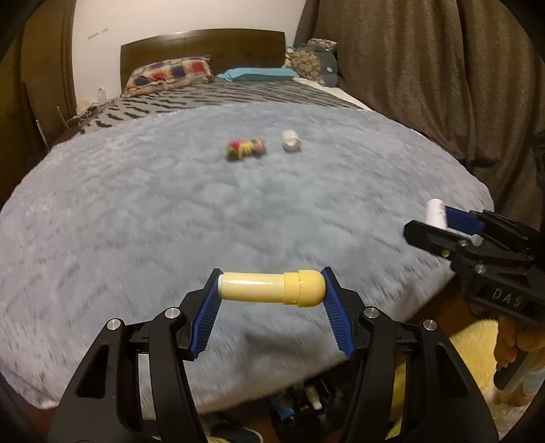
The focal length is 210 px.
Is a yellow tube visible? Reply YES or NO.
YES
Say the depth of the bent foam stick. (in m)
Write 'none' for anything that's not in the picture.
none
